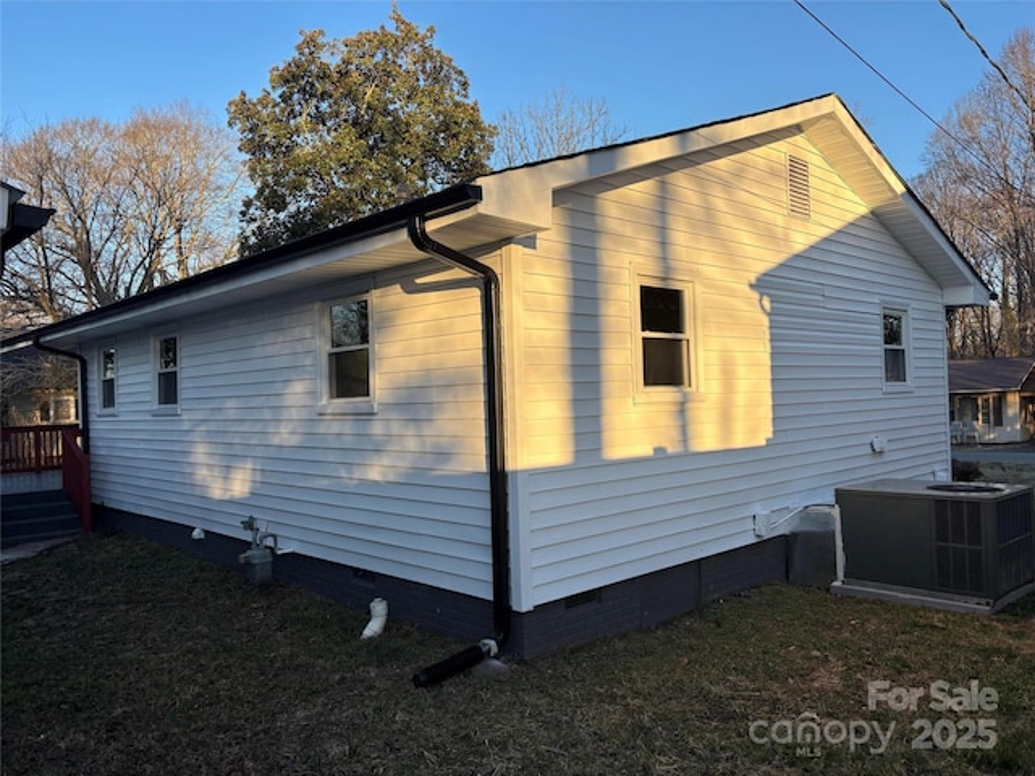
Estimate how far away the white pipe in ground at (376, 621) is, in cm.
587.5
